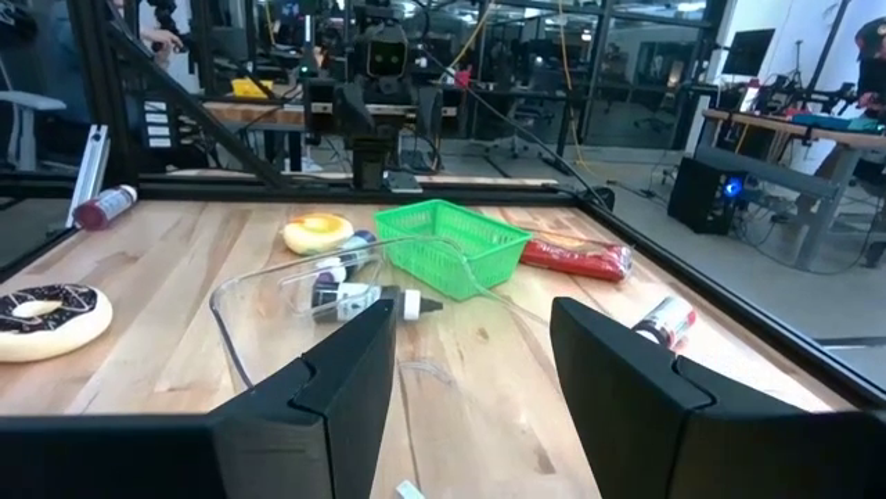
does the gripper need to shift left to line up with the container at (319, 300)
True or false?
True

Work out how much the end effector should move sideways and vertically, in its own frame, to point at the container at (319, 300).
Left 12.0 centimetres / down 13.2 centimetres

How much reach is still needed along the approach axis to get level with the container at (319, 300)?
26.5 centimetres

